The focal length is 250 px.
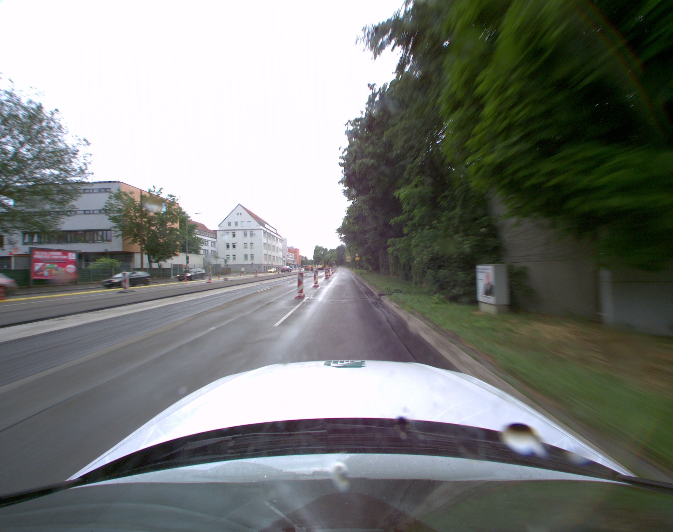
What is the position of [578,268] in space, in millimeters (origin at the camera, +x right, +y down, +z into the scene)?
(5998, 95, 6352)

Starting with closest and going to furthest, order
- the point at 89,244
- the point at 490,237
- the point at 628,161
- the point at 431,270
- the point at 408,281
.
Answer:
the point at 628,161 → the point at 490,237 → the point at 431,270 → the point at 408,281 → the point at 89,244

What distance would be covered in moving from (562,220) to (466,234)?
378 cm

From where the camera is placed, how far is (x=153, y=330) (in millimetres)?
6302

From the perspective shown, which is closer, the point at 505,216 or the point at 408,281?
the point at 505,216

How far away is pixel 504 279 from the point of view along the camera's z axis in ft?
25.5

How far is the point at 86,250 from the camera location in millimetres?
36937

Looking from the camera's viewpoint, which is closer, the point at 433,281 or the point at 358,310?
the point at 358,310

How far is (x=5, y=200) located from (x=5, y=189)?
89cm

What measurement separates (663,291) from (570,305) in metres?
1.56

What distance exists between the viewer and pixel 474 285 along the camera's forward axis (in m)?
8.38

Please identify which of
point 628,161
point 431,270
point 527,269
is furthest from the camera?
point 431,270

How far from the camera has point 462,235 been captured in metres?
9.17

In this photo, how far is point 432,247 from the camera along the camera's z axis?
9.50 metres

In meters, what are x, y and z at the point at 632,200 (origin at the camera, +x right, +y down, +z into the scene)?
(3.64, -0.79, 3.15)

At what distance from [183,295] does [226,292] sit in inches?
87.2

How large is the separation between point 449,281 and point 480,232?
2.01m

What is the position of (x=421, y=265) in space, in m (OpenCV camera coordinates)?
(3.12, 0.05, 9.87)

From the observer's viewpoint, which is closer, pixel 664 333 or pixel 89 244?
pixel 664 333

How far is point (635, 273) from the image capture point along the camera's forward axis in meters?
5.44

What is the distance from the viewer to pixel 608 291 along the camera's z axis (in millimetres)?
5595

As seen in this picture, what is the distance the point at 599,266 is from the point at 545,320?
2488 millimetres

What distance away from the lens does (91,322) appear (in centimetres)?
751
